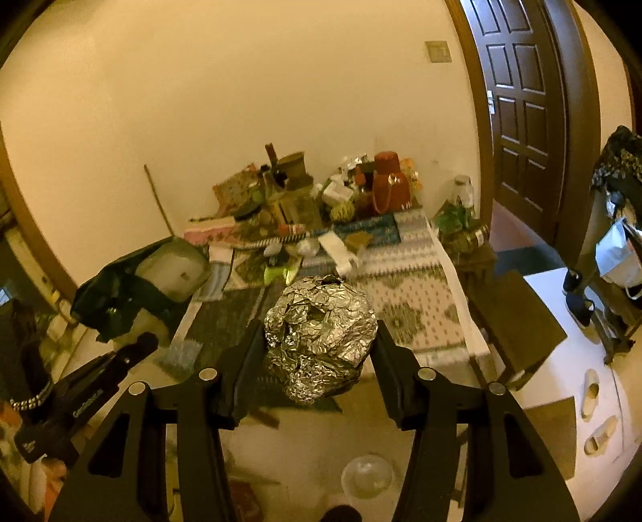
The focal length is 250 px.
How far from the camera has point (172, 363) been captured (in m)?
0.483

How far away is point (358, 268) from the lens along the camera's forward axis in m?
0.535

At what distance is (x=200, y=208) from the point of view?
103.5 cm

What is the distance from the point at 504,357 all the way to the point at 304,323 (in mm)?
685

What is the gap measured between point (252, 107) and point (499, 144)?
1715 millimetres

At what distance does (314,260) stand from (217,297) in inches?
11.06

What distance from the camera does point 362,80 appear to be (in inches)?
25.07

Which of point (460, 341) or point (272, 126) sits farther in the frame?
point (272, 126)

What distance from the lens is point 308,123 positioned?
30.01 inches

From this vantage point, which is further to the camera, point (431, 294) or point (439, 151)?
point (439, 151)

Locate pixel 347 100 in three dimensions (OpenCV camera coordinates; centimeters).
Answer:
(11.3, -55.5, 69.1)

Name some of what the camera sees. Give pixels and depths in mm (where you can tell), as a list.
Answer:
- wall (241, 80): 666 mm
- white cloth (339, 253): 572 mm
- red jug (387, 187): 557 mm
- counter (417, 305): 409 mm
- panelled door (518, 96)
- crinkled silver foil ball (319, 333): 102 mm

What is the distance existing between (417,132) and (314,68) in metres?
0.417

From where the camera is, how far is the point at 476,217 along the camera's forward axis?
0.850m

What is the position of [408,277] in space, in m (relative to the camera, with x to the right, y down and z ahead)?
(0.190, 0.025, 0.468)

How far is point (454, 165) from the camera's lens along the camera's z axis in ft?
2.510

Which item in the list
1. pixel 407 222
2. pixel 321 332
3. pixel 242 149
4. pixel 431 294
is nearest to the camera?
pixel 321 332

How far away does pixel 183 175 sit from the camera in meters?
0.932
